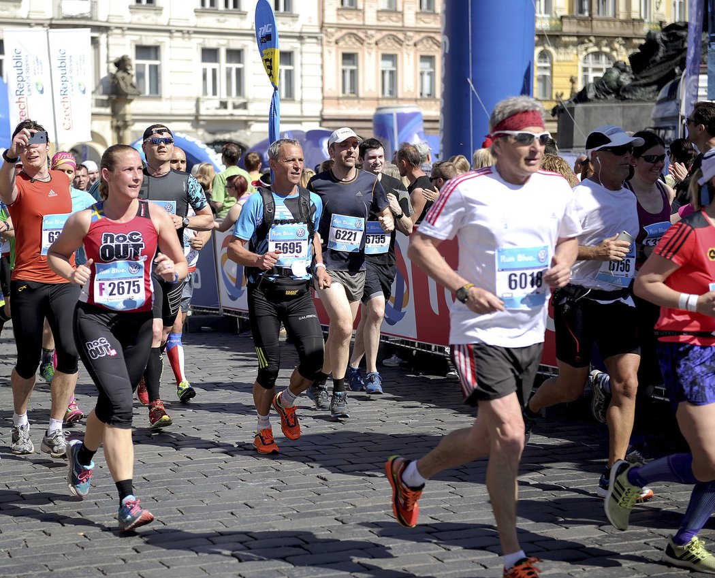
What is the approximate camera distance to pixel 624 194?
6207 mm

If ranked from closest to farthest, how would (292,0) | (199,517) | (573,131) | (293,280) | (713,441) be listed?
(713,441) → (199,517) → (293,280) → (573,131) → (292,0)

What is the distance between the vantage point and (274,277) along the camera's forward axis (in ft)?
24.3

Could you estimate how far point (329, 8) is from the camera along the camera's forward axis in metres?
48.8

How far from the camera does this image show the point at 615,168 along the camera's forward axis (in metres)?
6.14

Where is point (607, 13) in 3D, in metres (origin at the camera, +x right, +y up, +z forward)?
(11.72, 12.89, 53.59)

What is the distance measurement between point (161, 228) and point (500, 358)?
212cm

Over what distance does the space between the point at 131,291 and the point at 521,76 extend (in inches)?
391

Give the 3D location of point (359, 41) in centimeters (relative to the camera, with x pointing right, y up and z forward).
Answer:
(7, 1076, 4981)

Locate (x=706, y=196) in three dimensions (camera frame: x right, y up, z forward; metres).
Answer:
(1.48, 0.39, 4.85)

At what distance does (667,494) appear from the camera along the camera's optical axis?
20.0 feet

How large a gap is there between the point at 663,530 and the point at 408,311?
18.4 ft

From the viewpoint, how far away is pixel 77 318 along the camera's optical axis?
579cm

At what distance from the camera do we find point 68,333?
7.33 m

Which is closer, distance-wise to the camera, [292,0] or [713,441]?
[713,441]

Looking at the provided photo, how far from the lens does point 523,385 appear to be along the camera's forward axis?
4836 mm

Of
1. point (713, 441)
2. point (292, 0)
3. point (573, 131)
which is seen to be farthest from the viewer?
point (292, 0)

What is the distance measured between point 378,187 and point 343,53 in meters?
41.5

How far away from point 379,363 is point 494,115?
687 centimetres

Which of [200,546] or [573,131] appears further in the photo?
[573,131]

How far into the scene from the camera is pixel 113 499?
240 inches

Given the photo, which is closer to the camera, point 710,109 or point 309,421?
point 710,109

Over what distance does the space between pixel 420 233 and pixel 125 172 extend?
1.78 meters
